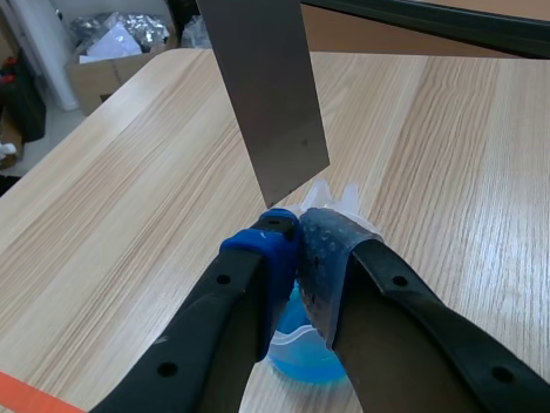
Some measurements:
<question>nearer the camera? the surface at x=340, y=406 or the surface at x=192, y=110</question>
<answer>the surface at x=340, y=406</answer>
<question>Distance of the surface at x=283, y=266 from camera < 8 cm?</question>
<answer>no</answer>
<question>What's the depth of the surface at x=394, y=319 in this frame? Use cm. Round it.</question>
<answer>9 cm</answer>
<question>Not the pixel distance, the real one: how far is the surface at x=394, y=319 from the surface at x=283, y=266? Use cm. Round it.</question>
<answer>4 cm</answer>
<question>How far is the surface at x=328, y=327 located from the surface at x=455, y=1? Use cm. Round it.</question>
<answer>67 cm</answer>
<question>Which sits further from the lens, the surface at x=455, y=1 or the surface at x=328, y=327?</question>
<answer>the surface at x=455, y=1</answer>
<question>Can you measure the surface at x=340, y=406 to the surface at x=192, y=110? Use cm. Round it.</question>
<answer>41 cm</answer>
